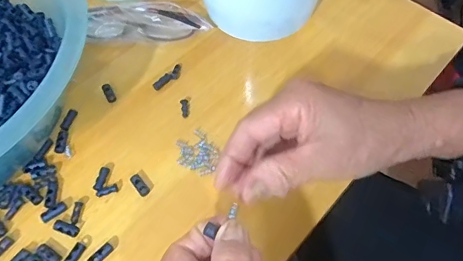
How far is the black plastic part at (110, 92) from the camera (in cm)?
39.1
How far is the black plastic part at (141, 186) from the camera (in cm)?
33.9
